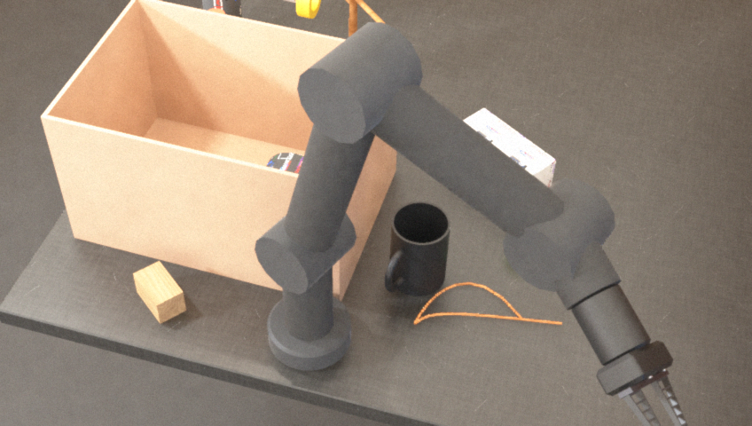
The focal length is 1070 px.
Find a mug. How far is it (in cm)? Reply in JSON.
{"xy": [415, 259], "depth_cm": 134.8}
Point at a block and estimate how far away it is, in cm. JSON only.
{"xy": [160, 292], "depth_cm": 134.9}
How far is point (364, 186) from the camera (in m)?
1.365
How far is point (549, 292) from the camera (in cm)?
141.0
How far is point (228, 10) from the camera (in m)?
1.670
